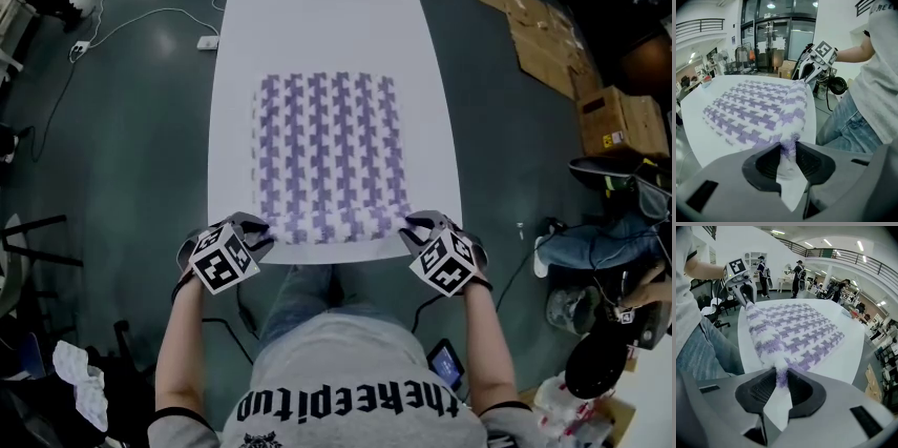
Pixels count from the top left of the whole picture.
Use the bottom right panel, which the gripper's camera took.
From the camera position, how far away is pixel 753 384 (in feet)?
0.184

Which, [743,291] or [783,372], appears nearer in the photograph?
[783,372]

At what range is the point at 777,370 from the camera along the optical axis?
0.106 metres

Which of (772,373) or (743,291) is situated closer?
(772,373)

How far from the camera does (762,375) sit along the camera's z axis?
0.262ft

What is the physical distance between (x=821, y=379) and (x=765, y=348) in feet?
0.341

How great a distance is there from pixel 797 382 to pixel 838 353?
0.901 ft

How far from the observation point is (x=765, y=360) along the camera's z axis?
0.115m

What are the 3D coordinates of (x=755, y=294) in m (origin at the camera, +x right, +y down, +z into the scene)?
(-0.131, -0.186, 0.236)

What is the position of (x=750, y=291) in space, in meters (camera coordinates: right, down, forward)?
(-0.149, -0.196, 0.223)

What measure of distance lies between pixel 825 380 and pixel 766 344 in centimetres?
11.1

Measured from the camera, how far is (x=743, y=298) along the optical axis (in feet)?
0.682

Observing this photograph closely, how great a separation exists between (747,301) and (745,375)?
0.280 m

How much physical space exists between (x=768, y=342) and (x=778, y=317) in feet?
0.745

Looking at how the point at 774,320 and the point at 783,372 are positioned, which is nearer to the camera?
the point at 783,372

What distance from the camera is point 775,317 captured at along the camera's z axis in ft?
1.064

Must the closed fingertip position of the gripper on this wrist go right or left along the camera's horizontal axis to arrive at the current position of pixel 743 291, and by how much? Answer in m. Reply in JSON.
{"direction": "left", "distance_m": 0.169}

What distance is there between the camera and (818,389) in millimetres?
51

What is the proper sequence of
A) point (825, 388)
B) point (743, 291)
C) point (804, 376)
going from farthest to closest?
point (743, 291) > point (804, 376) > point (825, 388)

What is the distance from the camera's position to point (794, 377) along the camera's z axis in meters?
0.088

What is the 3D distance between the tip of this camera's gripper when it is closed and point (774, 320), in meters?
0.251

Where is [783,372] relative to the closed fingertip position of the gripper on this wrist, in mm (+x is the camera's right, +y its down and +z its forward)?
(15, 7, 3)

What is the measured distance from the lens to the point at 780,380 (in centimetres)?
10.5

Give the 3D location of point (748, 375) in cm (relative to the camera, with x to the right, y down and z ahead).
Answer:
(-5.0, 5.3, 7.2)

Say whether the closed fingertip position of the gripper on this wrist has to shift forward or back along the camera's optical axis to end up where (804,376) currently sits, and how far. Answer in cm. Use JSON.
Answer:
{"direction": "back", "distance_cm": 2.3}

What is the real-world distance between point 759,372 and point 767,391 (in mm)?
35

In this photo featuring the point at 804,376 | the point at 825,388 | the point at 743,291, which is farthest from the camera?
the point at 743,291
